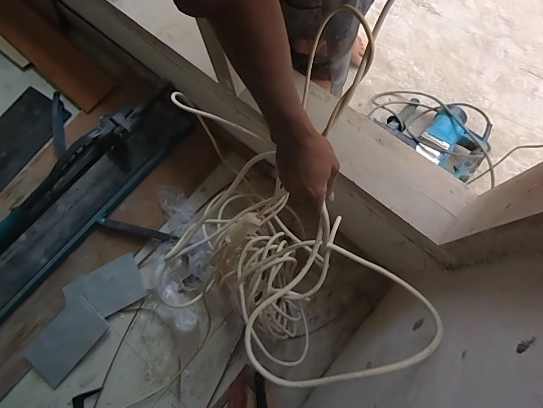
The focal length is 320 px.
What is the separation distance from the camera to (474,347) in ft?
1.207

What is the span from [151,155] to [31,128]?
0.440 metres

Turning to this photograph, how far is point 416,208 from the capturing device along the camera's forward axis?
1.942 ft

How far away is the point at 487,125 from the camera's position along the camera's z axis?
1047 millimetres

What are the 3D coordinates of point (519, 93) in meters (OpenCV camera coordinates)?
(0.879, -0.391, 1.123)

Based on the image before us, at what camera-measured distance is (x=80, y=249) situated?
0.957m

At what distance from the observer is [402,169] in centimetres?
62.2

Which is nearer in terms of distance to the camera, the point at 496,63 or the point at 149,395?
the point at 149,395

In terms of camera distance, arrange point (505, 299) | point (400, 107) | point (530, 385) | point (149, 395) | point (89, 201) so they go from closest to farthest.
1. point (530, 385)
2. point (505, 299)
3. point (149, 395)
4. point (89, 201)
5. point (400, 107)

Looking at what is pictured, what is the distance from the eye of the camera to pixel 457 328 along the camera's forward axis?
0.429m

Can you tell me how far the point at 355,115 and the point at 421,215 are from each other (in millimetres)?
242

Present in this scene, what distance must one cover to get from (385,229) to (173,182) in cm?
66.3

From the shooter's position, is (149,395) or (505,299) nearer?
(505,299)

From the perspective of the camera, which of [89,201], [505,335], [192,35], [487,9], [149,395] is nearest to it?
[505,335]

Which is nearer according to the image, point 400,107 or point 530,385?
point 530,385

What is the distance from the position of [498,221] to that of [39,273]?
3.676 feet

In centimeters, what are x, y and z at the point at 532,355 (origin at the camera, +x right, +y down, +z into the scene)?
(23.7, 13.7, 28.7)

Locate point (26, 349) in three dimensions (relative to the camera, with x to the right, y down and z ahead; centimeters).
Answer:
(-68.7, 40.6, 89.0)

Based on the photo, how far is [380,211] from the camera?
63.8cm

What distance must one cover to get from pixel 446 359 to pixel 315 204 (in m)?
0.255

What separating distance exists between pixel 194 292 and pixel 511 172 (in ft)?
3.500

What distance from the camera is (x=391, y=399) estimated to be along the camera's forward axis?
44.1 centimetres

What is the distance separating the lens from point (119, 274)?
0.929 meters
